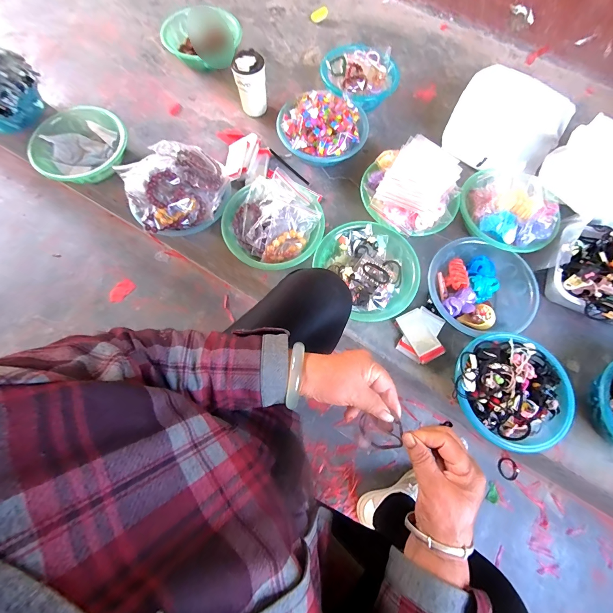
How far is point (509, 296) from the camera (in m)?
0.657
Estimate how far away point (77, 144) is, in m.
0.745
